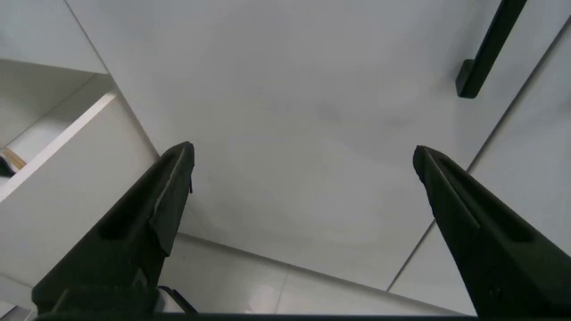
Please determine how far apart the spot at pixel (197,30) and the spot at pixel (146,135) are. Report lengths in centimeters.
24.3

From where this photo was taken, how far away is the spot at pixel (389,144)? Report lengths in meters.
0.295

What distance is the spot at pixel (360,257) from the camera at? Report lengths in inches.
19.5

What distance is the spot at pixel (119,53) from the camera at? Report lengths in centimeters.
31.9

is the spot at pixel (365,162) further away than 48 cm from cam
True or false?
False

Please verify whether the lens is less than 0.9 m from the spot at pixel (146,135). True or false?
True

